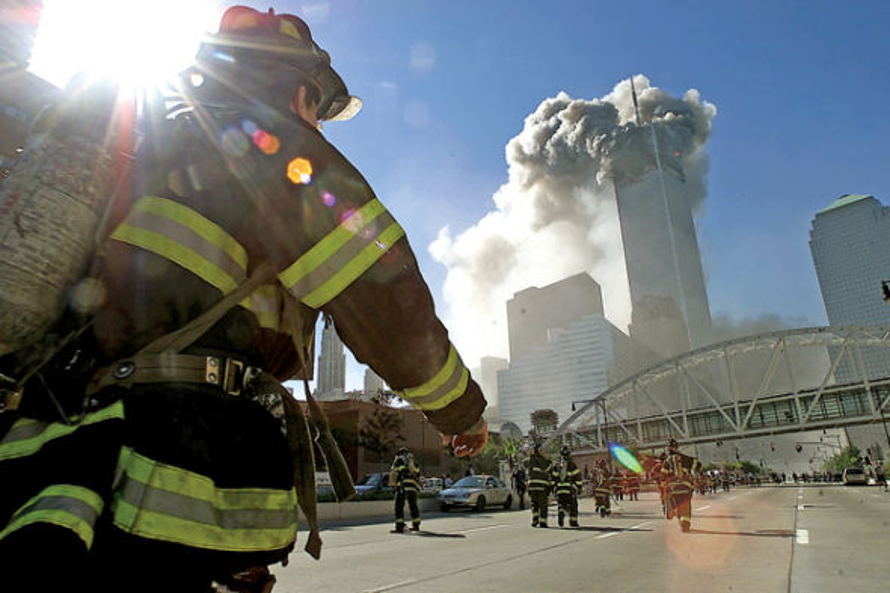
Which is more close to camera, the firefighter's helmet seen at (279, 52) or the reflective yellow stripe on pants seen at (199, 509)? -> reflective yellow stripe on pants
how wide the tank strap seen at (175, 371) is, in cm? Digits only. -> 5.3
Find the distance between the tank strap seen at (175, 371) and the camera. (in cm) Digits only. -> 131.6
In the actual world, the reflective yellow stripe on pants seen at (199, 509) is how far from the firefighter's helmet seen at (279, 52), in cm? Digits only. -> 102.7
